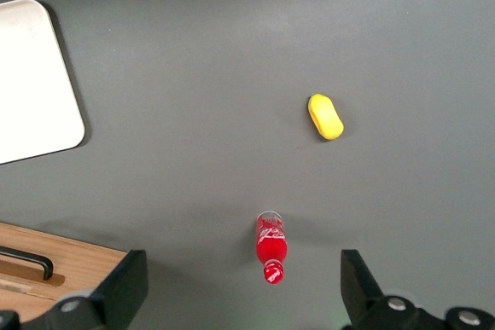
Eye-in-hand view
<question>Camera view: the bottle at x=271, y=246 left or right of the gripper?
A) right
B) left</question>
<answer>A) right</answer>
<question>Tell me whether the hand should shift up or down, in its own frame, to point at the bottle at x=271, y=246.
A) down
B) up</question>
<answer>A) down</answer>
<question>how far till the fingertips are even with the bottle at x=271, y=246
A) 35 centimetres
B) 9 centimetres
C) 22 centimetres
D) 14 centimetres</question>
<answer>A) 35 centimetres</answer>
